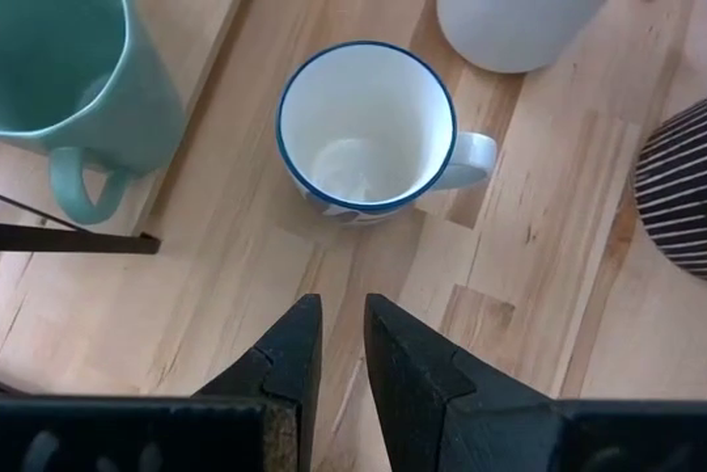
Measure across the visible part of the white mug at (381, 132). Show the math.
Real size: about 8.4 cm
Edges: (347, 42), (409, 204)
Size in the image = sqrt((409 - 347)^2 + (204 - 42)^2) = 173 px
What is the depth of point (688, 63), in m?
0.304
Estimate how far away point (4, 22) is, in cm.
19.7
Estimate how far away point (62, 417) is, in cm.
3.4
